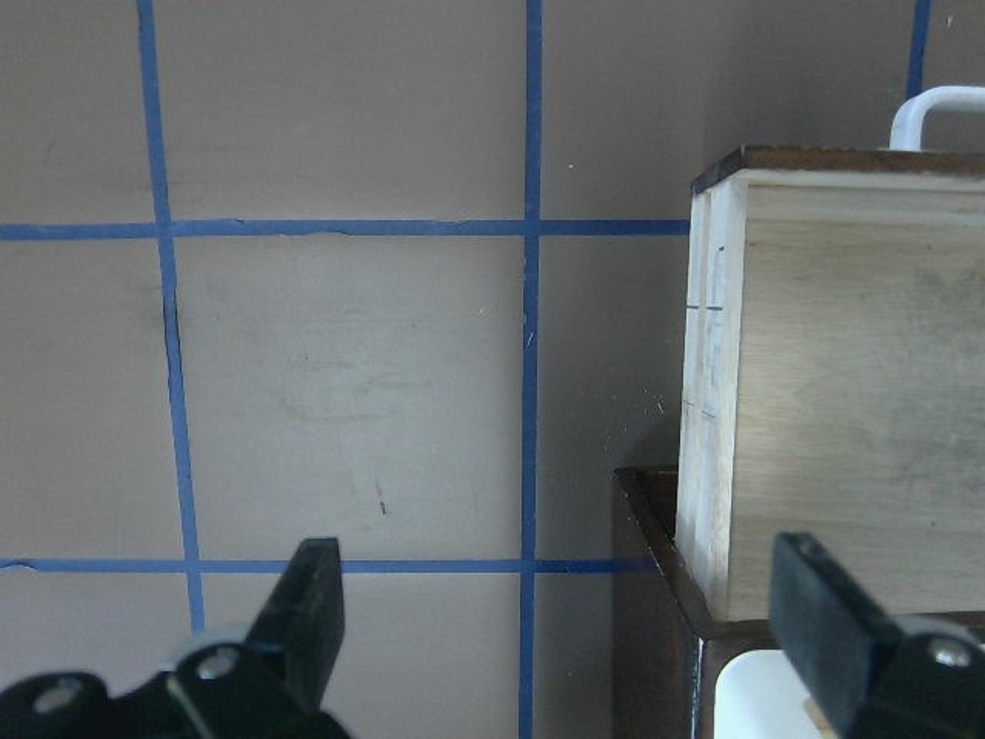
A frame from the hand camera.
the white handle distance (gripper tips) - 11.6 inches.
